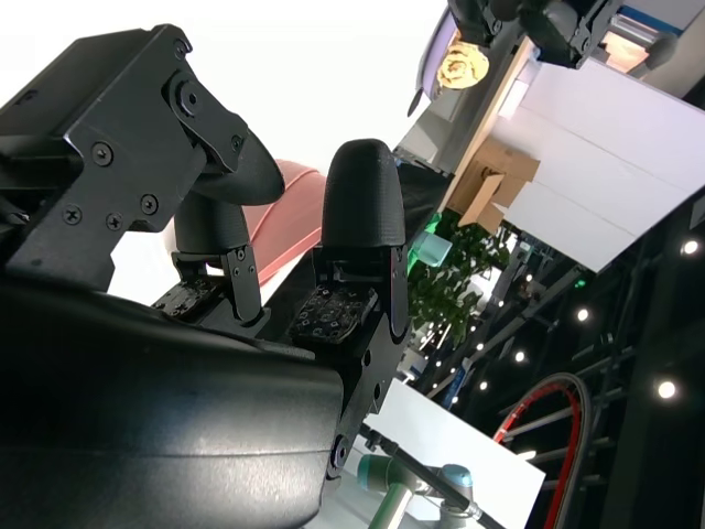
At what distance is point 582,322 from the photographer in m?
4.896

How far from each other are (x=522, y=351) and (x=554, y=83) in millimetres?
4139

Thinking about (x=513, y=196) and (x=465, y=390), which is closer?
(x=513, y=196)

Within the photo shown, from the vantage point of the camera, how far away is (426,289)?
3.742 meters

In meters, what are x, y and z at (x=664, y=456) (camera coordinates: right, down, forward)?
(2.226, 1.363, 3.091)

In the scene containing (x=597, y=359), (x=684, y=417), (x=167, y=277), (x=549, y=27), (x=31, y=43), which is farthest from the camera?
(x=597, y=359)

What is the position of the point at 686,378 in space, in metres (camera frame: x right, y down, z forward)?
(2.468, 0.827, 3.199)

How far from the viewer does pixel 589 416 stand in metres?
3.971

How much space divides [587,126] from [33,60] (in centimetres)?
238.6

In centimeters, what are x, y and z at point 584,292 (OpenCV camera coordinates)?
(264.3, 28.9, 499.3)

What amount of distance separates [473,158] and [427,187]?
3.943 feet

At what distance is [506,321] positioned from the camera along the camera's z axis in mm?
5459

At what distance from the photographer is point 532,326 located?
538.2cm

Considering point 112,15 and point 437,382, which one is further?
point 437,382

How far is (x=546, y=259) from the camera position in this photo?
5.035 m

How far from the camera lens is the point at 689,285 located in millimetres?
3573

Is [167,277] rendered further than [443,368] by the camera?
No

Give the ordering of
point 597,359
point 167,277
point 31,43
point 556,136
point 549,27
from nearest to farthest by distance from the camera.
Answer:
point 31,43 < point 549,27 < point 167,277 < point 556,136 < point 597,359

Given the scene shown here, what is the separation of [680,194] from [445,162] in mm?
1209

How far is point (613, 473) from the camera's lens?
347.2 cm

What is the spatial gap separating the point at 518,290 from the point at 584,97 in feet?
11.669

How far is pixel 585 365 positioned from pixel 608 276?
1023mm

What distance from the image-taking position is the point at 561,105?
208.5 centimetres
